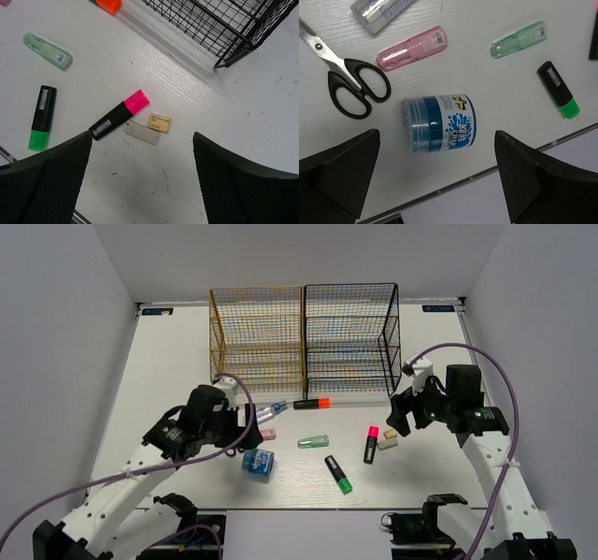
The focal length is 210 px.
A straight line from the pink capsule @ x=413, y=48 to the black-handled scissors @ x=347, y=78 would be 7.9 cm long.
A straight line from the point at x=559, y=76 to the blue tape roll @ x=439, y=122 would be 21.3 cm long.
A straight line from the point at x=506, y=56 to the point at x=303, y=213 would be 27.8 cm long.
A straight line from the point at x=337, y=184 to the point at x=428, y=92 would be 18.2 cm long.
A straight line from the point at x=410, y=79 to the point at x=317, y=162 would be 17.7 cm long.
